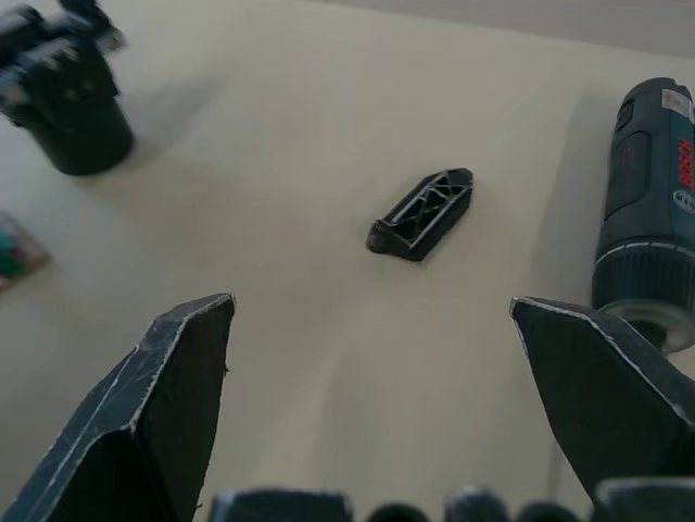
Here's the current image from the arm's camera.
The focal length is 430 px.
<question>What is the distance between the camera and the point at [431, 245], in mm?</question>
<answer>203 mm.</answer>
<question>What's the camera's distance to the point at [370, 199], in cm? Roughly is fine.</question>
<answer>22 cm.</answer>
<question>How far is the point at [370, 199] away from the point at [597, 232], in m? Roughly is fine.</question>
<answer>0.11 m.</answer>
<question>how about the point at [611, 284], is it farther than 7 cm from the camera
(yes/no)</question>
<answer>Yes.</answer>
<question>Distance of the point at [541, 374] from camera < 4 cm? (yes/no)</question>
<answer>No.</answer>
